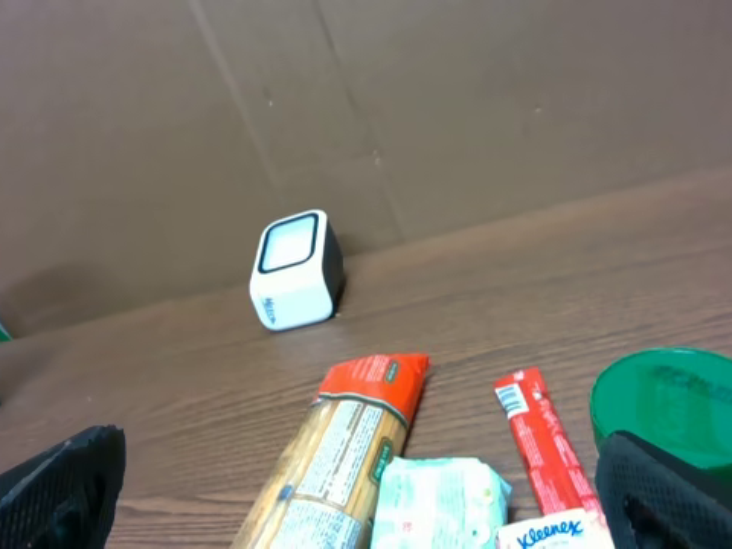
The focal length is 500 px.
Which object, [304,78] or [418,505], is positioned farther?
[304,78]

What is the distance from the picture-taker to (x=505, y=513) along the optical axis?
0.253 meters

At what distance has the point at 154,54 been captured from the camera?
601mm

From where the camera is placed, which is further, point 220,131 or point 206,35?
point 220,131

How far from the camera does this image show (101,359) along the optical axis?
2.235 ft

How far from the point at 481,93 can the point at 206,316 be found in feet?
1.487

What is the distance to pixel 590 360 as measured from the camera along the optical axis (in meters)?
0.347

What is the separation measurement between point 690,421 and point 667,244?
0.299 m

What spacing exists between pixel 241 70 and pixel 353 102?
14.0 cm

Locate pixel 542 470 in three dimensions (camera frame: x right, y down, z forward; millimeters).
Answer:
(99, 110, 278)

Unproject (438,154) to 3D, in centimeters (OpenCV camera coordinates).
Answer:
(8.6, -14.2, 58.5)

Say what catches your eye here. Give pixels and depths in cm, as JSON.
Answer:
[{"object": "pasta packet", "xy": [343, 449], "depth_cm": 31.2}, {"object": "red stick packet", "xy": [543, 443], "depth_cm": 29.4}, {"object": "scanner", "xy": [295, 273], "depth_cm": 53.2}]

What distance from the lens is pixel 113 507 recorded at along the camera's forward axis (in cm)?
9.3

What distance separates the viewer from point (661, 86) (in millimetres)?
498

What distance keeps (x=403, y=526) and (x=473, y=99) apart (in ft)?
1.457

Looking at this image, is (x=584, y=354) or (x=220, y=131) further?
(x=220, y=131)

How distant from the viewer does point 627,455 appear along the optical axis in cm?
8.5

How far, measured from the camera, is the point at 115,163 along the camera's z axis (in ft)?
2.293
